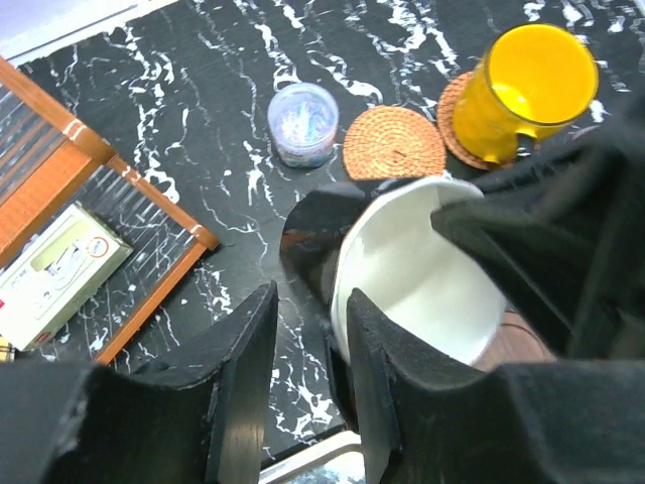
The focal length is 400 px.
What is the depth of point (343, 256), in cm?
13.4
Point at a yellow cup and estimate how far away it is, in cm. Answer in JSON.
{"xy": [534, 81], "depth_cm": 35.7}
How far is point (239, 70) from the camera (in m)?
0.395
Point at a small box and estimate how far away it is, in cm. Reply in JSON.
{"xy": [63, 267], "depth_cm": 31.3}
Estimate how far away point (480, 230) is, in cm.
14.8
